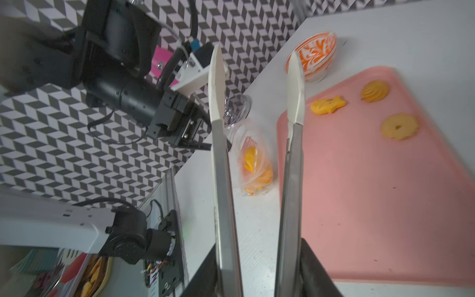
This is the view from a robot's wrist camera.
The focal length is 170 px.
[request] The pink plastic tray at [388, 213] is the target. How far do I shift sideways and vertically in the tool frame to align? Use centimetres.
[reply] In the gripper's frame, pointing the fingers straight at the pink plastic tray at [388, 213] calls for a shift of 16.4 centimeters to the right and 5.9 centimeters down.
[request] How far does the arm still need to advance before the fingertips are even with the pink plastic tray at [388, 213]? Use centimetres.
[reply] 8.7 centimeters forward.
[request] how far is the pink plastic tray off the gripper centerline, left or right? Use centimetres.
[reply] 16.4 centimeters to the right to line up with the pink plastic tray.
